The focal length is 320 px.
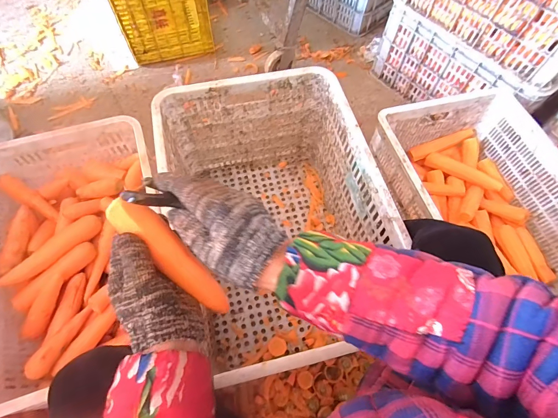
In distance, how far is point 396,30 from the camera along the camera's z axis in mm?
1038

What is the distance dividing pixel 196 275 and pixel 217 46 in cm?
117.3

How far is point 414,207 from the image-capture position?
0.737 m

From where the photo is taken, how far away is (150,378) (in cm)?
24.8

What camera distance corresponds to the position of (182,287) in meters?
0.323

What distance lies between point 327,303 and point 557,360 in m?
0.147

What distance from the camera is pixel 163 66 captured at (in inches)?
47.61

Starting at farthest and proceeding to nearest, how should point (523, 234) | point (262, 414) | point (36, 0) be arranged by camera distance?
point (36, 0)
point (523, 234)
point (262, 414)

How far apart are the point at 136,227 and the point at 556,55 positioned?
0.968 m

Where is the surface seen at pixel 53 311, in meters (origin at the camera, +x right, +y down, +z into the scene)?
(-0.462, 0.210, 0.649)

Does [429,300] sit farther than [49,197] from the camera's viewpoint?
No

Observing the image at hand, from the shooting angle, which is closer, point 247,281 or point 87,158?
point 247,281

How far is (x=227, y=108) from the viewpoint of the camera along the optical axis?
793 mm

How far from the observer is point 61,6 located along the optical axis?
4.473 feet

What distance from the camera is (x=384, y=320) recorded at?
0.802 ft

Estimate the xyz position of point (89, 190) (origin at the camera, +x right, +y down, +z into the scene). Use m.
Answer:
(-0.440, -0.043, 0.737)

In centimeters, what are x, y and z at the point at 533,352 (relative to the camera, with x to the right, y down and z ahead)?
(16.7, 9.4, 21.6)

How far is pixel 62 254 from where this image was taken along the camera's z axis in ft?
2.242

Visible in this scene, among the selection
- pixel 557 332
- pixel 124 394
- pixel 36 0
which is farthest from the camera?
pixel 36 0

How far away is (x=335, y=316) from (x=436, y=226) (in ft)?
1.175

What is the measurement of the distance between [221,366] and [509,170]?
2.886 ft

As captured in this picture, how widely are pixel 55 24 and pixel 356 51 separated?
123.6cm

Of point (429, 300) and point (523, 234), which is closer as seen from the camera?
point (429, 300)
